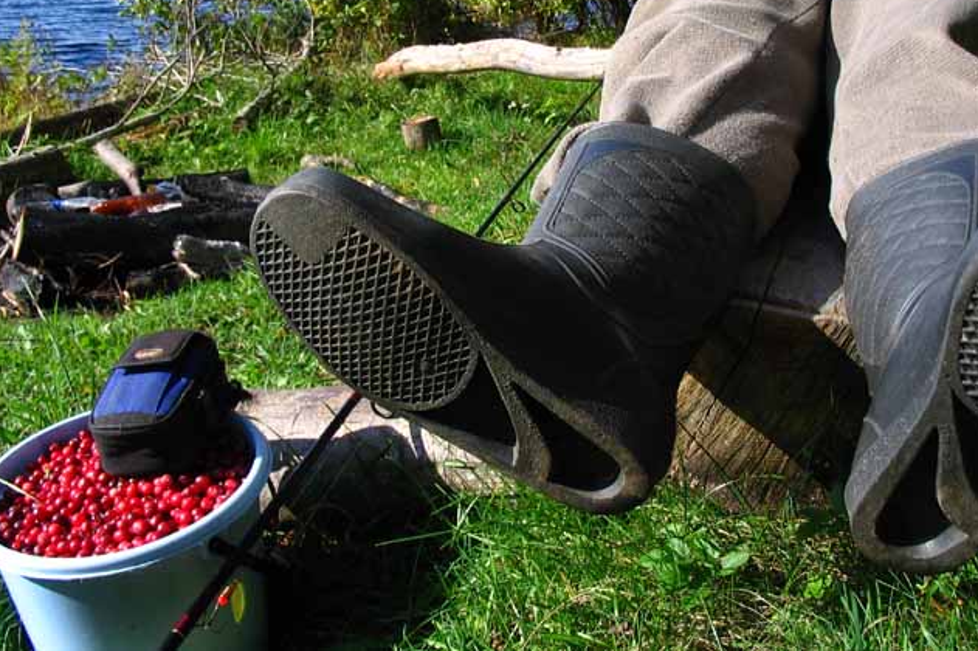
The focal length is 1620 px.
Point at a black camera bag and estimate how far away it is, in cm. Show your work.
Location: (163, 403)
Endpoints: (106, 470), (214, 341)
Size in the image = sqrt((214 - 106)**2 + (470 - 341)**2) = 168 px
Actual size ~ 13.7 cm
Depth = focal length * actual size / size in the image = 1620 * 13.7 / 168 = 132.1 cm
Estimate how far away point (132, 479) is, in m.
1.32
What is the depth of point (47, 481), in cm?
133.5
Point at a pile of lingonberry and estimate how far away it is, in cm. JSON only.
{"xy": [109, 501], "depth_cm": 130.4}
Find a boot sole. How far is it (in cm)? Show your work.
Location: (444, 357)
Endpoints: (261, 208), (651, 487)
Size in the image = sqrt((651 - 261)**2 + (487 - 208)**2) = 480 px
Actual size ~ 32.2 cm
Depth = focal length * actual size / size in the image = 1620 * 32.2 / 480 = 108.7 cm
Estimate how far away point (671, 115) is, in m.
1.24
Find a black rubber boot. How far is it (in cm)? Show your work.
Location: (523, 310)
Endpoints: (276, 301), (718, 306)
Size in the image = sqrt((718 - 276)**2 + (306 - 301)**2) = 442 px
Actual size ~ 30.0 cm
Depth = focal length * actual size / size in the image = 1620 * 30.0 / 442 = 110.0 cm
